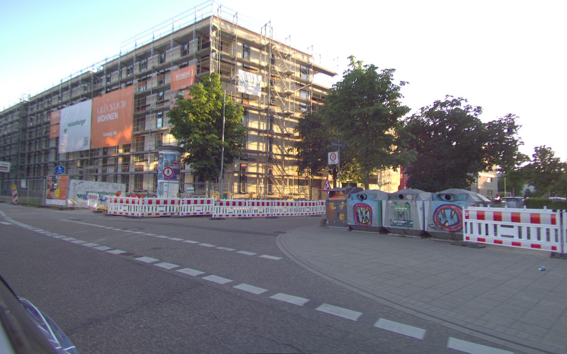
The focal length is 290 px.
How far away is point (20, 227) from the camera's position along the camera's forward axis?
1115 cm

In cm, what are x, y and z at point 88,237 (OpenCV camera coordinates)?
(-571, 181, 884)

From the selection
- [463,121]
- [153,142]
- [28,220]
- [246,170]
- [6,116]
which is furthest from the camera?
[6,116]

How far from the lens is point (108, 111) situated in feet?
109

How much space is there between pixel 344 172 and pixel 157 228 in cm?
1934

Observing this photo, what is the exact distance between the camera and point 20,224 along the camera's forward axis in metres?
12.1

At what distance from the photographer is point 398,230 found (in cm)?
1032

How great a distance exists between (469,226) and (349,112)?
22.4 ft

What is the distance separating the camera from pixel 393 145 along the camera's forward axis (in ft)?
48.4

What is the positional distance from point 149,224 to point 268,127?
1584cm

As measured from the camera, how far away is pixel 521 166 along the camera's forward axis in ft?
95.4

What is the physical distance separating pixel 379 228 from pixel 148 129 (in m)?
27.4

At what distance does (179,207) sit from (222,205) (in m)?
2.61

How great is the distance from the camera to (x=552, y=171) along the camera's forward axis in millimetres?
37528

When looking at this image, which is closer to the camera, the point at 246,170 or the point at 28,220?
the point at 28,220

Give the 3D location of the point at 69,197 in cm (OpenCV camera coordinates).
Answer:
(-1369, 139, 1924)

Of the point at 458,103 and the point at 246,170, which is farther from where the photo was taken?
the point at 246,170

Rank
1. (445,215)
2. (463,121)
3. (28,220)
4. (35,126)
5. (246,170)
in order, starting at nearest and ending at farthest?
(445,215) → (28,220) → (463,121) → (246,170) → (35,126)

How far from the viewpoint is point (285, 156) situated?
95.7 feet

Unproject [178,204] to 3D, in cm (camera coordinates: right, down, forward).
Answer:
(-581, 160, 1695)

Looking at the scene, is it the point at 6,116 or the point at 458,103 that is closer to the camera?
the point at 458,103

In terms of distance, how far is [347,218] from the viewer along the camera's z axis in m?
12.1

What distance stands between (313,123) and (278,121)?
393 centimetres
